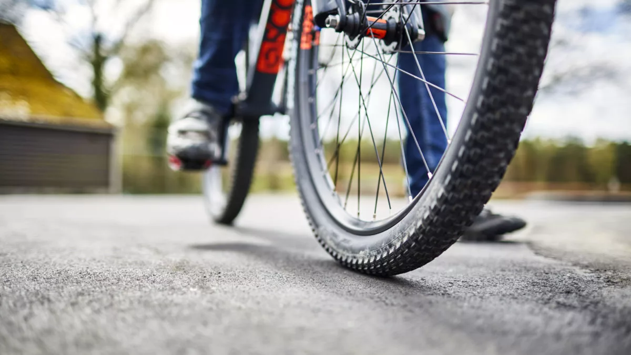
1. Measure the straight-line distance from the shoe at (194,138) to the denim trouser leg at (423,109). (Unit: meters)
0.51
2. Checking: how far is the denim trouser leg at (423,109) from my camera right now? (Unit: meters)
1.26
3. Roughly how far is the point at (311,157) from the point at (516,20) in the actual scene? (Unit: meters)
0.52
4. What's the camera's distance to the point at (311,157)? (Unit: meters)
1.19
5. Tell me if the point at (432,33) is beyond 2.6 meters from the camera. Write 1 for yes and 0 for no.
0
